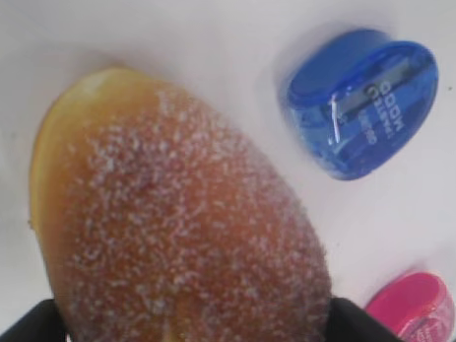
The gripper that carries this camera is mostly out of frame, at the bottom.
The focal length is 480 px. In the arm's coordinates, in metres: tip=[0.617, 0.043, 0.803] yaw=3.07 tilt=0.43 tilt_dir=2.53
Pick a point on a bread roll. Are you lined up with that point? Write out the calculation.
Bread roll: at (180, 281)
Going straight down, the gripper lands at: (195, 333)
Error right in the image ≈ -0.008 m
Error up in the image ≈ 0.027 m
Image right, in the arm's axes = (cos(yaw), sin(yaw)) = (cos(3.07), sin(3.07)) = (-0.997, 0.072)
Image up, in the arm's axes = (-sin(yaw), cos(yaw)) = (-0.072, -0.997)
Move = error right · image right + error up · image up = -0.008 · (-0.997, 0.072) + 0.027 · (-0.072, -0.997) = (0.006, -0.027) m
Goal = tip + move = (0.617, 0.043) + (0.006, -0.027) = (0.623, 0.016) m
Length of the move = √(0.006² + (-0.027)²) = 0.028 m
Lined up (within 0.02 m)? 0.028 ≥ 0.02, so no
